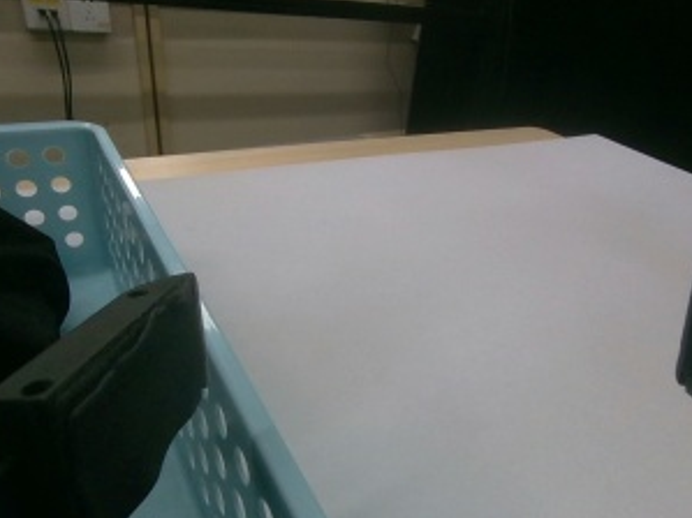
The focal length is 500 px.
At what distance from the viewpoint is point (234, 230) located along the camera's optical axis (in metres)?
0.358

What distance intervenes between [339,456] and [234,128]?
5.029 feet

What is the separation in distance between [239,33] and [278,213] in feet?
4.192

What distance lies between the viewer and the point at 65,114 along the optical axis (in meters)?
1.332

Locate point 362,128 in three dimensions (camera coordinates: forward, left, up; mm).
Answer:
(1895, -64, 492)

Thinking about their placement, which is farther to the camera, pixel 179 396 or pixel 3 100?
pixel 3 100

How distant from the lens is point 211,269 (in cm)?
31.5

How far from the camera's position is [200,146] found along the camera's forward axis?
1.589 m

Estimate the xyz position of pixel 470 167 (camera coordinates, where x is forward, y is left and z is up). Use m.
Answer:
(0.519, -0.132, 0.096)

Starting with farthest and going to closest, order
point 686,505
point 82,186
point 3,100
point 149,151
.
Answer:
point 149,151
point 3,100
point 82,186
point 686,505

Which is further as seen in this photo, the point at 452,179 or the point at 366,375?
the point at 452,179

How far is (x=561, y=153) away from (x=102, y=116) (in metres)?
1.233

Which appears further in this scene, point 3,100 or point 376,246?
point 3,100

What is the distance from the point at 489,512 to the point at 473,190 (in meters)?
0.327

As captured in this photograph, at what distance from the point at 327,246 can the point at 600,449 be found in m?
0.208

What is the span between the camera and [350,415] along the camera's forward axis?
0.744 ft

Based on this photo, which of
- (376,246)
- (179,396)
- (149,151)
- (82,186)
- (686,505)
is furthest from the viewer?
(149,151)

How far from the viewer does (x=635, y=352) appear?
0.282m

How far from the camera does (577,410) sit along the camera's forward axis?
239mm

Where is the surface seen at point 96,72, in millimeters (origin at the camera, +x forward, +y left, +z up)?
(1332, 631, 474)

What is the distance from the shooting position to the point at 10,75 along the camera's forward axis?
4.047 feet

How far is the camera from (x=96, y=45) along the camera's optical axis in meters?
1.302

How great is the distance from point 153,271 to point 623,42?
116.9 centimetres
